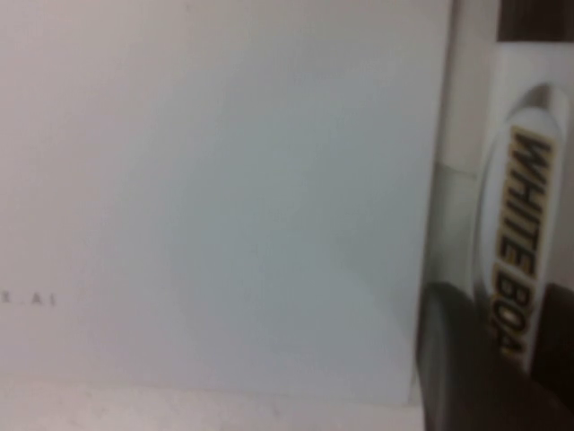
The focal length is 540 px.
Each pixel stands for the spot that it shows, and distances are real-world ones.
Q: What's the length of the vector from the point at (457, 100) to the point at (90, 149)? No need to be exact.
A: 8cm
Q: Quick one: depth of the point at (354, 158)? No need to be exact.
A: 12cm
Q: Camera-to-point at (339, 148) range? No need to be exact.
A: 12cm
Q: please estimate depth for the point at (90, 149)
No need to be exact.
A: 13cm
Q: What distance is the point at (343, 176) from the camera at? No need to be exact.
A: 12cm
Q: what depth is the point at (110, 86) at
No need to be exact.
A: 12cm
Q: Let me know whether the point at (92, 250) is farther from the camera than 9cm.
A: Yes
